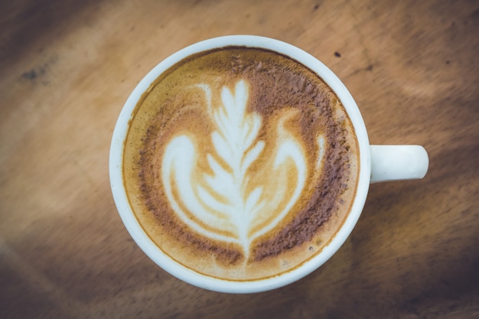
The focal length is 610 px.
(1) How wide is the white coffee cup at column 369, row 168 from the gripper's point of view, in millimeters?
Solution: 92 millimeters
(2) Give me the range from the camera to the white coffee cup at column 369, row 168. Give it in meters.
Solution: 0.220 meters
